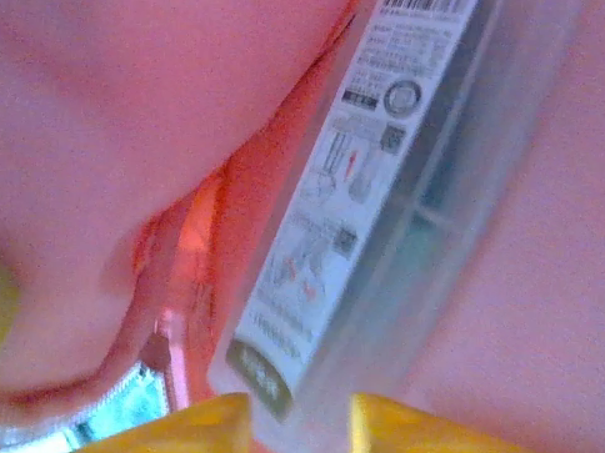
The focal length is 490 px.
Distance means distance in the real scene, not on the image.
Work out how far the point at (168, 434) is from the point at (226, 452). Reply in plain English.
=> Going straight from the point at (168, 434) to the point at (226, 452) covers 0.4 inches.
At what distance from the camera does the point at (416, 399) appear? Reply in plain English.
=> From where the picture was taken, the point at (416, 399) is about 4.3 inches away.
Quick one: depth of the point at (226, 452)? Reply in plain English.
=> By my estimate, the point at (226, 452) is 2.6 inches from the camera.
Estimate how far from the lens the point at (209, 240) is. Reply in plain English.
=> The z-distance from the camera to the point at (209, 240) is 6.2 inches.
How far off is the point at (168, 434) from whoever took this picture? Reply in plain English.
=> The point at (168, 434) has a depth from the camera of 2.7 inches.
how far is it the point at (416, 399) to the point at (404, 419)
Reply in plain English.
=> The distance from the point at (416, 399) to the point at (404, 419) is 1.3 inches.
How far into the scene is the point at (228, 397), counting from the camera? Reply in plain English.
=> The scene depth at the point at (228, 397) is 3.3 inches.
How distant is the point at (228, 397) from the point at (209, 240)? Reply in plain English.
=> The straight-line distance between the point at (209, 240) and the point at (228, 397) is 3.2 inches.
